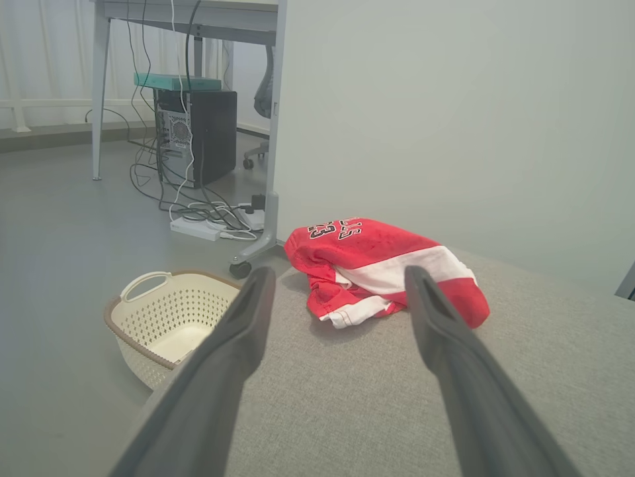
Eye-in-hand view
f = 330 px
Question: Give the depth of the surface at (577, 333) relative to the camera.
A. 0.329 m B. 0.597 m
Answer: A.

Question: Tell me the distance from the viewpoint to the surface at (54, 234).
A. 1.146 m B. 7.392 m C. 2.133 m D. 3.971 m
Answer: A.

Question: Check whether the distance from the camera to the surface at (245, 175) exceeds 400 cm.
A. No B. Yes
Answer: A.

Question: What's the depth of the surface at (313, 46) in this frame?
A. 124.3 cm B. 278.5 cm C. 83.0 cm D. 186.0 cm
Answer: C.

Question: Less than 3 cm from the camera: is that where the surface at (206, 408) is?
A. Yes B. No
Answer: B.

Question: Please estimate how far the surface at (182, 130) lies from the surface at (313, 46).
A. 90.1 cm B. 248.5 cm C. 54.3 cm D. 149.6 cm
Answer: A.

